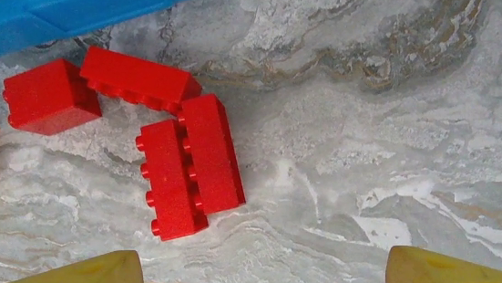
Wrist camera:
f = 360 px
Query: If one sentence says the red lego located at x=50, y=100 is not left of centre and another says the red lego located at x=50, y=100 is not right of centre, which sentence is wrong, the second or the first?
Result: the first
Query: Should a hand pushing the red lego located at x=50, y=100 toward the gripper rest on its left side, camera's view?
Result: yes
